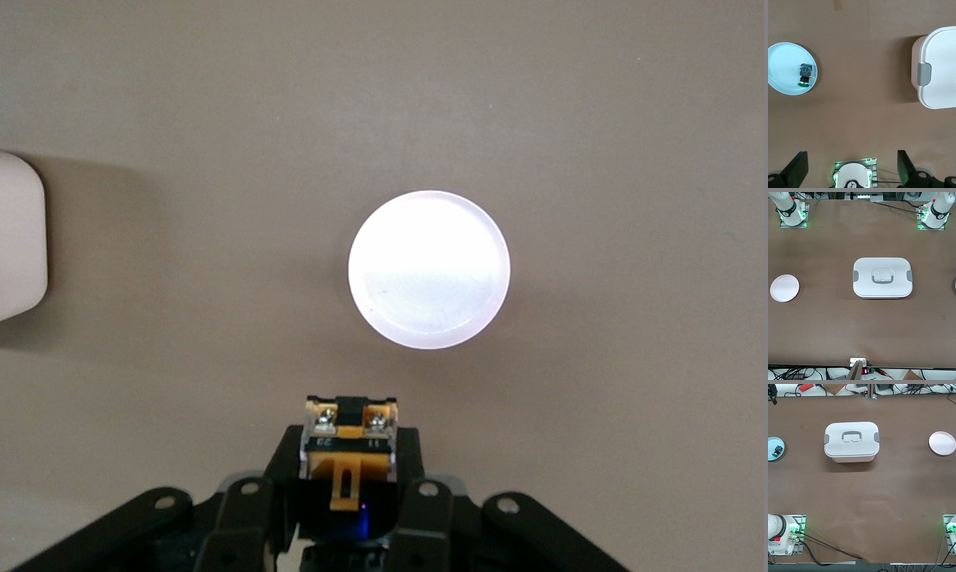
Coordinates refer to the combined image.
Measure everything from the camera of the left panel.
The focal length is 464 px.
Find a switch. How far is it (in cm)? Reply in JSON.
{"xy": [350, 433], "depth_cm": 13.8}
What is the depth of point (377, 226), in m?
0.532
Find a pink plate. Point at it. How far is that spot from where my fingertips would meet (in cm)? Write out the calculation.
Where the fingertips would meet: at (353, 456), depth ≈ 16.4 cm
Pink plate: at (431, 270), depth ≈ 54.1 cm
Forward = object depth − fingertip depth = 54.1 − 16.4 = 37.7 cm
Right of the fingertips ≈ 6.5 cm
Down from the fingertips ≈ -8.1 cm
Straight-line distance = √(forward² + right² + down²) = √(37.7² + 6.5² + (-8.1)²) = 39.1 cm
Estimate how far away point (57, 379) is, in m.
0.618
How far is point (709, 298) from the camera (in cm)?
52.8
